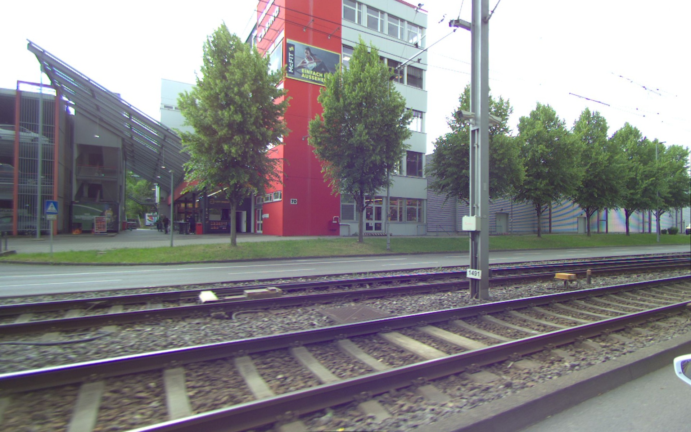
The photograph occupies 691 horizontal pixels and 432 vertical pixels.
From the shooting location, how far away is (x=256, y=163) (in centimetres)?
1894

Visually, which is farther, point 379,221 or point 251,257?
point 379,221

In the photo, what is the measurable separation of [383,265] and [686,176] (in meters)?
54.5

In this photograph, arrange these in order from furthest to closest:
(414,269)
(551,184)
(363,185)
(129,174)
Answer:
1. (129,174)
2. (551,184)
3. (363,185)
4. (414,269)

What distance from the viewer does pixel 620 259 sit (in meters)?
13.9

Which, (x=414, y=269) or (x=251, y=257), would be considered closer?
(x=414, y=269)

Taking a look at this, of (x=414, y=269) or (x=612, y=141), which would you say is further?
(x=612, y=141)

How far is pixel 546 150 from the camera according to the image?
31606 millimetres

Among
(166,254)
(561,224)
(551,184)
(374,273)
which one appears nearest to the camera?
(374,273)

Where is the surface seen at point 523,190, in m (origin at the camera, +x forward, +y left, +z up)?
(32.26, -15.95, 2.43)

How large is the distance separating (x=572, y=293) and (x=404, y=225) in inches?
1088

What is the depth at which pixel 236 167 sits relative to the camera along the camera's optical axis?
18.2 meters

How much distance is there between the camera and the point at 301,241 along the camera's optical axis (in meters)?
22.3

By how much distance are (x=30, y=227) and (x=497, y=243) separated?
37.5 meters

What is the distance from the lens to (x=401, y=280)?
9.12 meters

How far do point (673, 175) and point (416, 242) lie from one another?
42.9 meters

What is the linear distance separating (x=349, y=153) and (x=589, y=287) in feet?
57.2

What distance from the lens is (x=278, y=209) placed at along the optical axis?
2885 cm

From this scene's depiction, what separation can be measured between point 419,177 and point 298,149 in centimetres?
1327

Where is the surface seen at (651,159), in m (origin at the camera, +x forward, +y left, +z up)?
(40.80, -34.93, 6.53)

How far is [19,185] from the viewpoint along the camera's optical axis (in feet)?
91.5

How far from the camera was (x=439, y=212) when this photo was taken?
123ft

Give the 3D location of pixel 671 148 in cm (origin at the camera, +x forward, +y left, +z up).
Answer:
(4742, -4326, 904)
